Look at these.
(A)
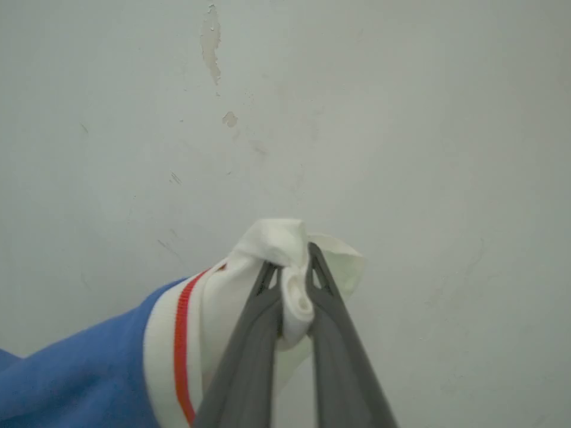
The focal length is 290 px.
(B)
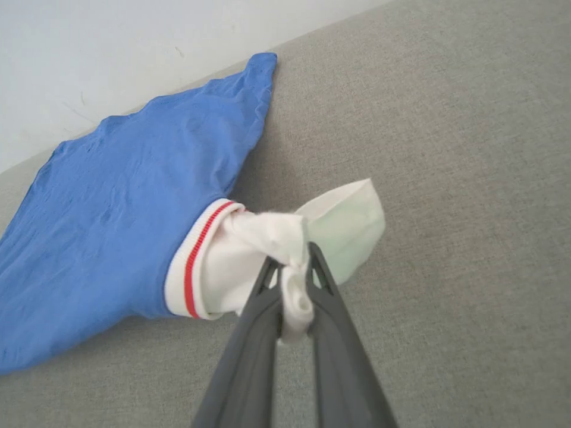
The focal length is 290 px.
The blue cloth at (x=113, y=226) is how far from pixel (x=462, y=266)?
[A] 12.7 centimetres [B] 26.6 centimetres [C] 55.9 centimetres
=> B
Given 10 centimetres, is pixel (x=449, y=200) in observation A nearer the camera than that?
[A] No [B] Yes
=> A
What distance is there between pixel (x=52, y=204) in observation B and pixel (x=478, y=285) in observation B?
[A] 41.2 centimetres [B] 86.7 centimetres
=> A
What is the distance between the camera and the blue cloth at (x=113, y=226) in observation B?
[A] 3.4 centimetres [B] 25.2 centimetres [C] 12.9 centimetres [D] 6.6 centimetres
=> B
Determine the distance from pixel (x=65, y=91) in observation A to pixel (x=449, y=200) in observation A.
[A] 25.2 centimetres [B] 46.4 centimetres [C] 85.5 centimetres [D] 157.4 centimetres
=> B
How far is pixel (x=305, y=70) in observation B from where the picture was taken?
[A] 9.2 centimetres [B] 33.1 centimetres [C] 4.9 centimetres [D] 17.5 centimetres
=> B
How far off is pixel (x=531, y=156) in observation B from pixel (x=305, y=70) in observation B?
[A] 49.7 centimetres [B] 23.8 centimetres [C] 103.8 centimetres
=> B
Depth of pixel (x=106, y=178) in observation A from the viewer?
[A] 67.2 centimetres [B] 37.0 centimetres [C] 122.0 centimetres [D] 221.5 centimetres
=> B
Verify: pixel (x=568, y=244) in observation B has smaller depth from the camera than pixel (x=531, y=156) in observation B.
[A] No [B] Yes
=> B
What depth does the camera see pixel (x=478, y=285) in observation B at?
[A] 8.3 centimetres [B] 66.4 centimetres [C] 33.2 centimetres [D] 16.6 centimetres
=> D
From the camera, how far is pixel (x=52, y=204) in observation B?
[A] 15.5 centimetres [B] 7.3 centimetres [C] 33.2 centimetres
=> C
